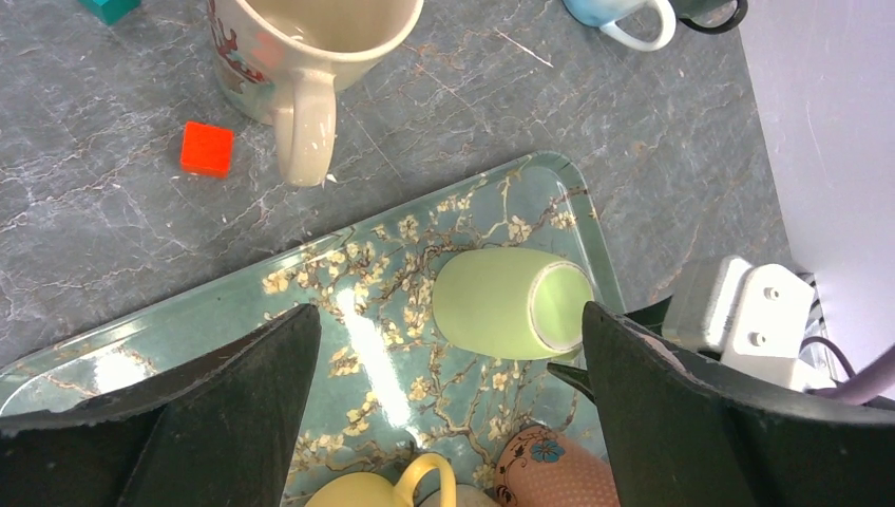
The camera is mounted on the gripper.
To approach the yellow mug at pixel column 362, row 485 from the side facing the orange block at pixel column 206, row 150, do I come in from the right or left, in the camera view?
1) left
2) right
1
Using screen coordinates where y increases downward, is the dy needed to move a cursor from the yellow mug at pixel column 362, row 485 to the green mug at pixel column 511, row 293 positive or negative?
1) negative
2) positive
1
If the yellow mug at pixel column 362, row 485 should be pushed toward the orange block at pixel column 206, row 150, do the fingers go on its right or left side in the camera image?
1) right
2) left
1
